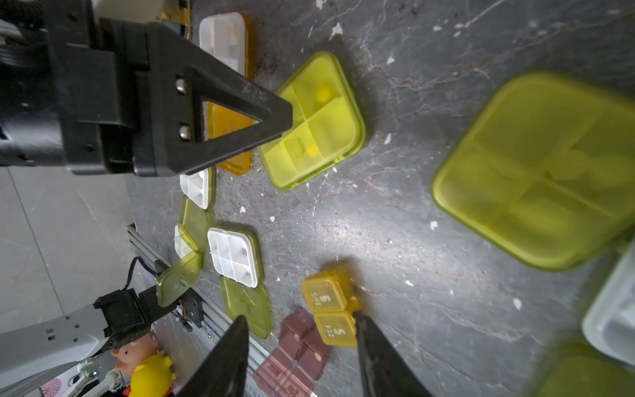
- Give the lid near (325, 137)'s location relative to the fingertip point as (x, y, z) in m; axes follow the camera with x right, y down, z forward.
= (0.014, -0.093, 0.068)
